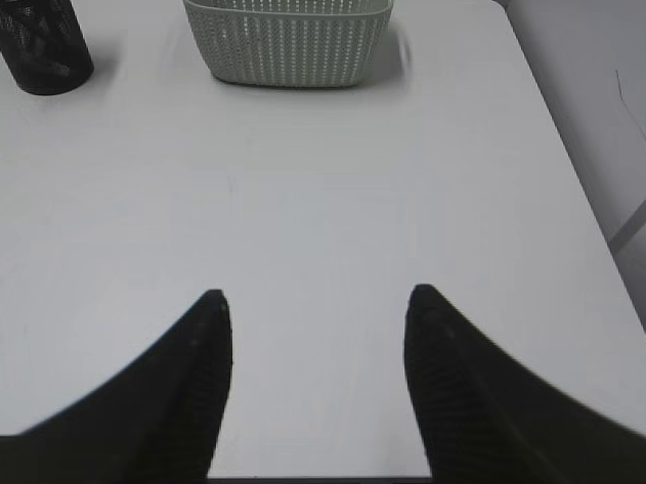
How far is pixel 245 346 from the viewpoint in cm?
34.5

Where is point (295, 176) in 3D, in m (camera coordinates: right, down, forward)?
(-0.024, -0.058, 0.438)

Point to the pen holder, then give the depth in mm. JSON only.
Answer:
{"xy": [43, 48], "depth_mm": 458}

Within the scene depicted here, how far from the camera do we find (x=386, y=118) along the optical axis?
48.7 centimetres

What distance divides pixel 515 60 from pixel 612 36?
118 mm

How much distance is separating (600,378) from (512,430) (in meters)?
0.326

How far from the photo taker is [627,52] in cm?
42.2

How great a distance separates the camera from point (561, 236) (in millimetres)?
409

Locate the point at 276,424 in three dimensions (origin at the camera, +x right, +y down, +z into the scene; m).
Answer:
(-0.028, 0.112, 0.317)

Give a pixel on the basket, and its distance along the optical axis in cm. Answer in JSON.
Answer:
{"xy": [289, 42], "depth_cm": 45.6}

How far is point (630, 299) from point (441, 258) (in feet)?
0.490

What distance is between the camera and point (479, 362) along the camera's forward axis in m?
0.086

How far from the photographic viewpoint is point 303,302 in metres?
0.366

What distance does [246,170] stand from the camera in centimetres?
44.0

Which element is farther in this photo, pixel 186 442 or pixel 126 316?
pixel 126 316

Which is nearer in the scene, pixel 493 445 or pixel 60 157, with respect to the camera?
pixel 493 445

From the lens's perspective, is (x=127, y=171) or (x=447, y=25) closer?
(x=127, y=171)

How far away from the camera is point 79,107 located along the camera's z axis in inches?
18.87

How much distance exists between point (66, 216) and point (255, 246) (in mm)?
154
